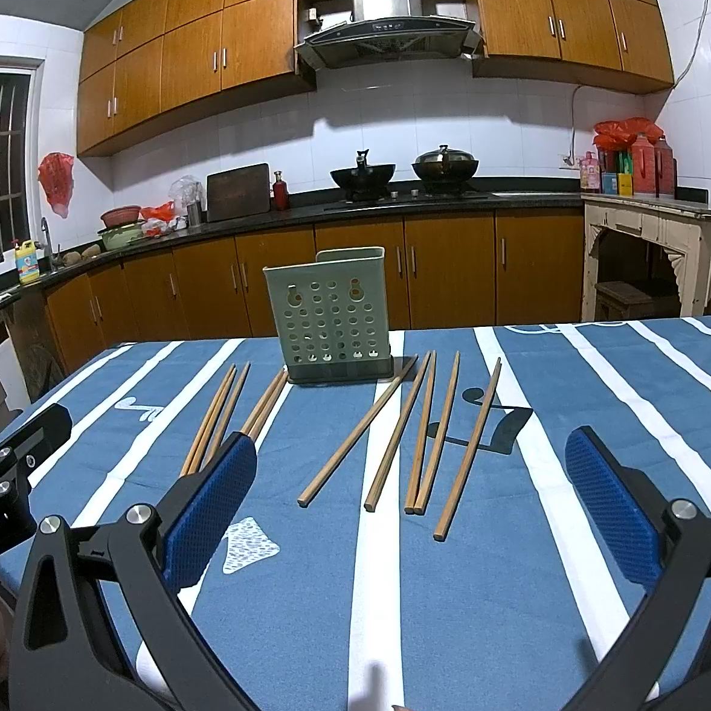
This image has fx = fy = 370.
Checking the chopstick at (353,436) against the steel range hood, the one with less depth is the chopstick.
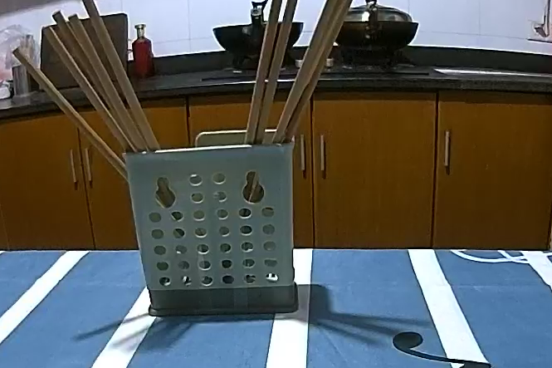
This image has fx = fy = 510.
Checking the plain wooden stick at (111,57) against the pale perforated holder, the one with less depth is the plain wooden stick.
